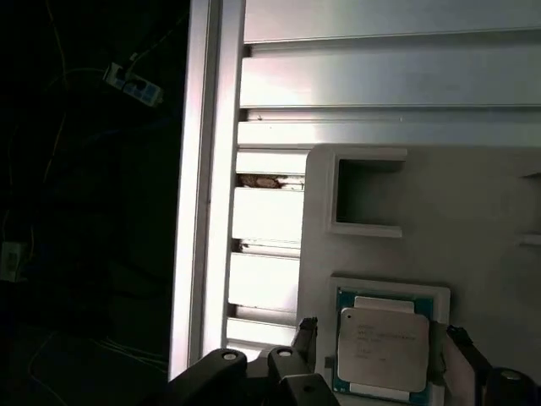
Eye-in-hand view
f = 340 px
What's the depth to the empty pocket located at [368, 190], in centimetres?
18.0
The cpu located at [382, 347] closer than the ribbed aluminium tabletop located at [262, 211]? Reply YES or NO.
YES
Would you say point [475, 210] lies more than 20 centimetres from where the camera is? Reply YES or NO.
NO
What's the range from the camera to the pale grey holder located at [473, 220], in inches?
6.6
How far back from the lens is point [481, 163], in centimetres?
16.8
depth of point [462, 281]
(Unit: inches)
6.6
